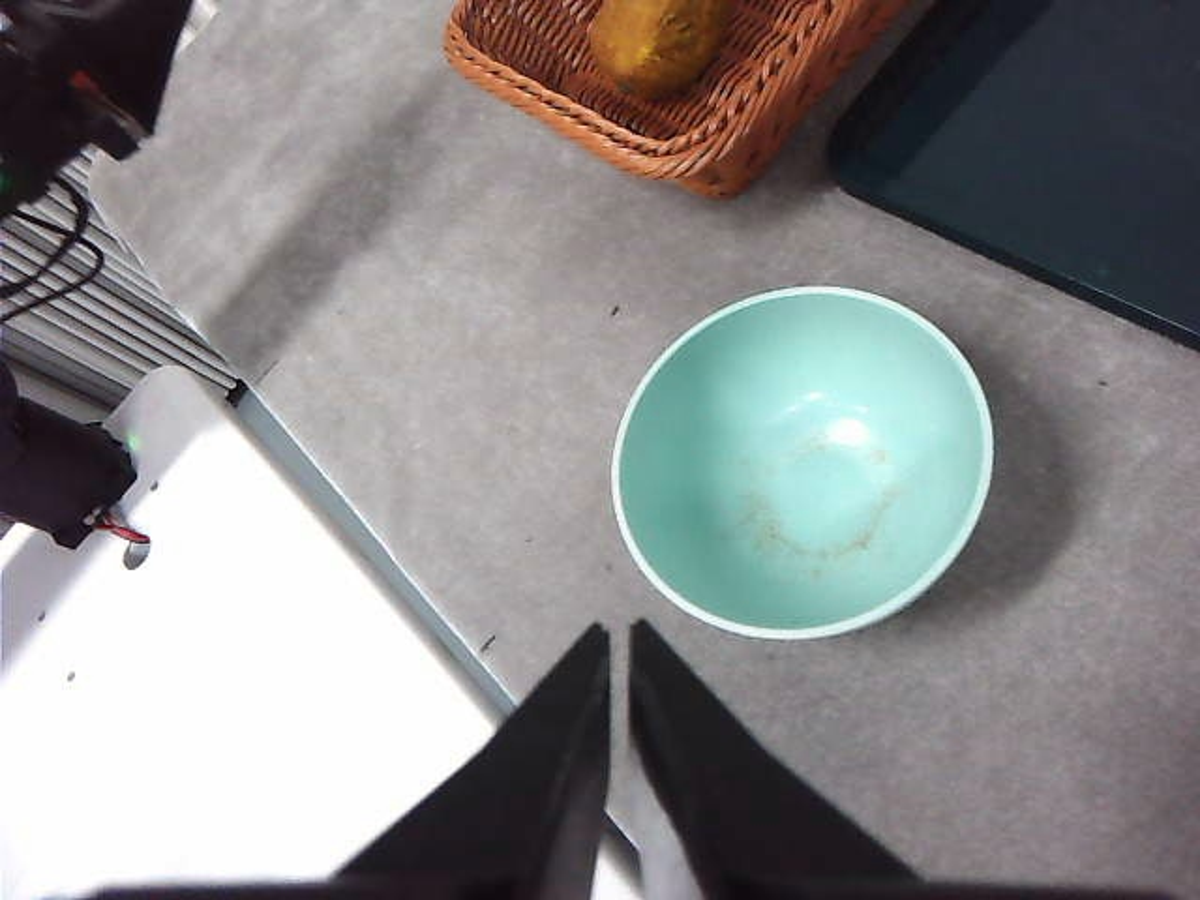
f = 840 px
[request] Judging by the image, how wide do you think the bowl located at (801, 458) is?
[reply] Approximately 4.8 inches.
